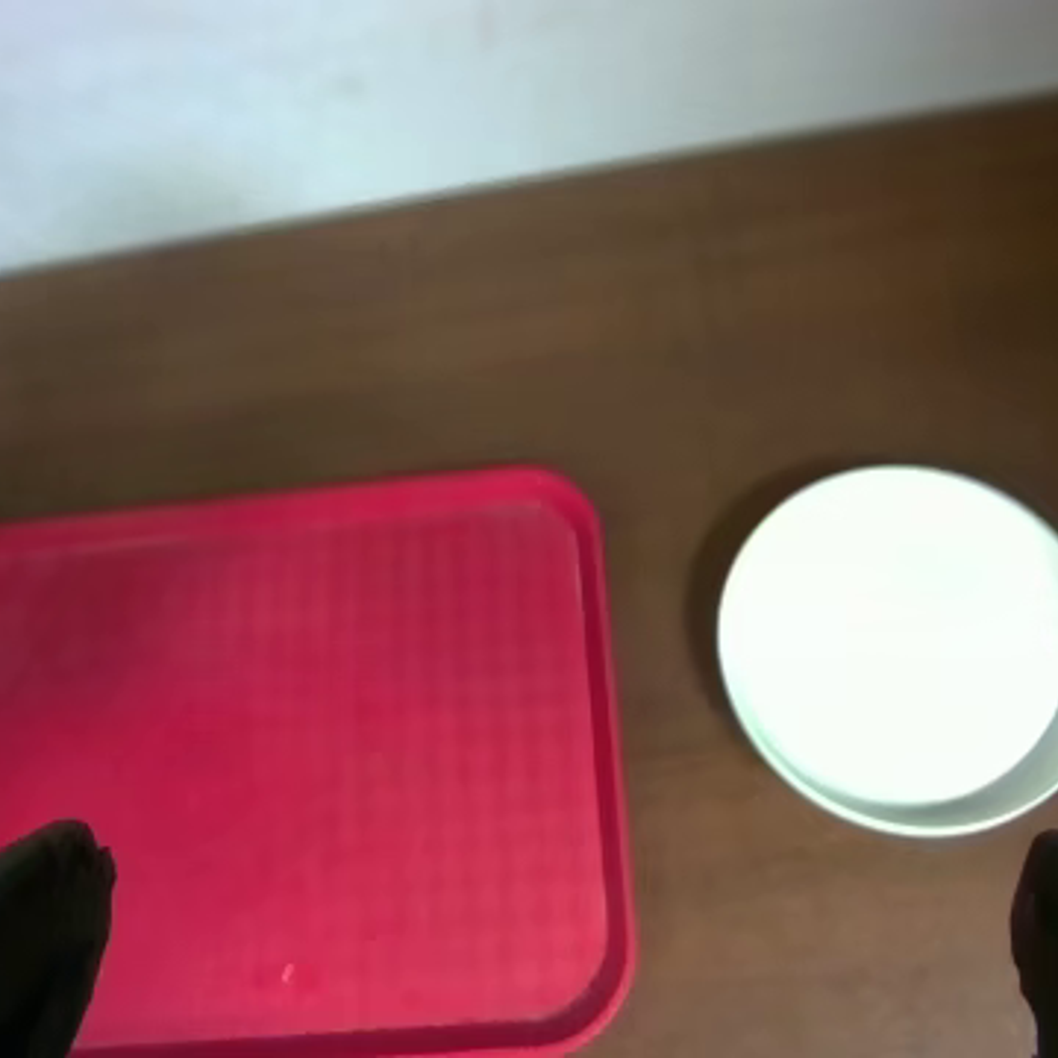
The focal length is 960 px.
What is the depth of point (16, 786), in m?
0.522
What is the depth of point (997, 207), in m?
0.618
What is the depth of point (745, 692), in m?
0.481
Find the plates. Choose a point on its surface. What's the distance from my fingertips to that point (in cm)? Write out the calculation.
Where the fingertips would meet: at (553, 875), depth ≈ 9.5 cm
Plates: at (915, 645), depth ≈ 49.2 cm
Ahead = object depth - fingertip depth = 49.2 - 9.5 = 39.7 cm
Right of the fingertips ≈ 18.6 cm
Down from the fingertips ≈ 2.7 cm
Total distance = sqrt(ahead^2 + right^2 + down^2) = sqrt(39.7^2 + 18.6^2 + 2.7^2) = 43.9 cm
